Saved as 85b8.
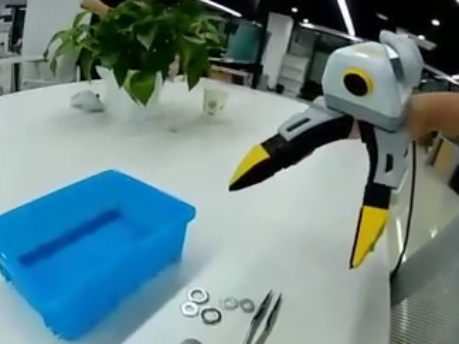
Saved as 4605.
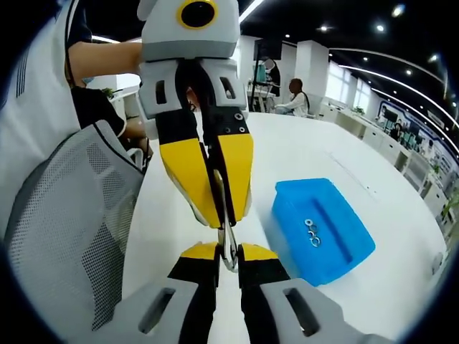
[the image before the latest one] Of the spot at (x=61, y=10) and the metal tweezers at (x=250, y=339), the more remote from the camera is the spot at (x=61, y=10).
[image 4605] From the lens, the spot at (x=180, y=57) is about 9.1 centimeters away.
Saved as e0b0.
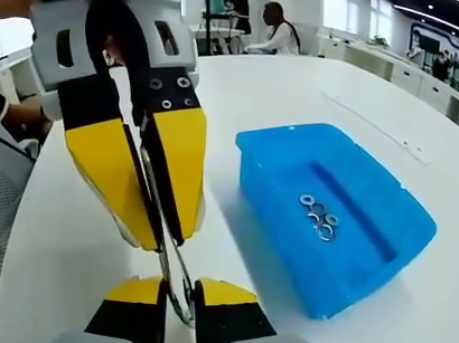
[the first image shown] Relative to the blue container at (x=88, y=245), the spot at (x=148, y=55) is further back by 31.5 centimeters.
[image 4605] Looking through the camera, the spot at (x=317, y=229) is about 21.9 centimeters away.
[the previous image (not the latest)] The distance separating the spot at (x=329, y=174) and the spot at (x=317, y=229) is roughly 21.4 centimeters.
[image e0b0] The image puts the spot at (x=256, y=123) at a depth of 35.7 centimeters.
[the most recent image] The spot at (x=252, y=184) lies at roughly 20.6 centimeters from the camera.
